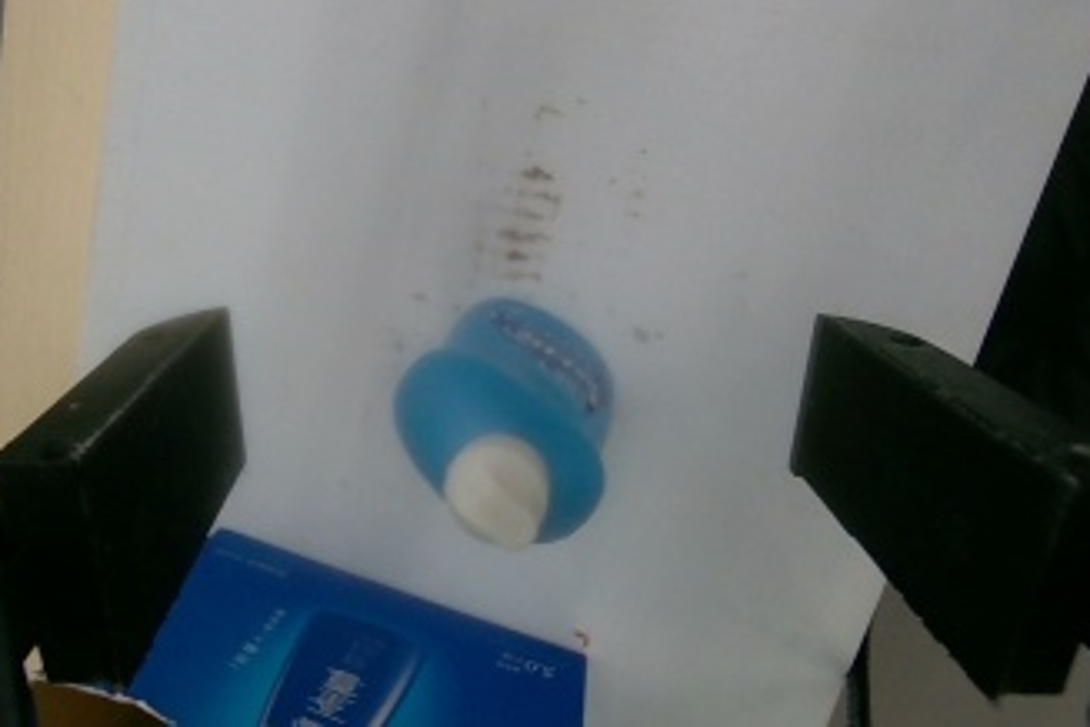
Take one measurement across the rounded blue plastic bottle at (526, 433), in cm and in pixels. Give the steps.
Actual size ≈ 7.8 cm
Endpoints: (441, 348), (594, 501)
Size in pixels = √((594 − 441)² + (501 − 348)²) = 216 px
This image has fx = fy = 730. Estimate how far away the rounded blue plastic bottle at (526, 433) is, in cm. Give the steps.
Distance = focal length × actual size / size in pixels = 730 × 7.8 / 216 = 26.4 cm
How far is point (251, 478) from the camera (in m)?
0.460
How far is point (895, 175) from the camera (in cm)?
35.5
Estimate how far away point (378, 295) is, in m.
0.421
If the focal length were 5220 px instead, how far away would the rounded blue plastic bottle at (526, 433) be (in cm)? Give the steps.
Distance = focal length × actual size / size in pixels = 5220 × 7.8 / 216 = 188.5 cm
